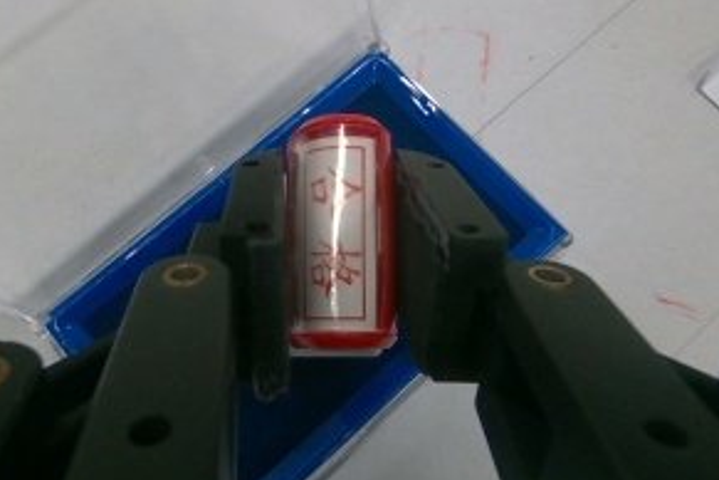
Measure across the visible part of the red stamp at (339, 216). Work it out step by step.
True span ≈ 4.8 cm
Opposite edges: (339, 115), (339, 355)
Apparent span = 355 - 115 = 240 px
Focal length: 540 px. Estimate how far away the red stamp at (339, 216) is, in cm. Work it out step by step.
Depth = focal length · true span / apparent span = 540 · 4.8 / 240 = 10.8 cm
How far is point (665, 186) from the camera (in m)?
0.175
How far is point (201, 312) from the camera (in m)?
0.072
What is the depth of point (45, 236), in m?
0.177
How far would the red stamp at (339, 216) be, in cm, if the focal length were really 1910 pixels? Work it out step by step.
Depth = focal length · true span / apparent span = 1910 · 4.8 / 240 = 38.2 cm
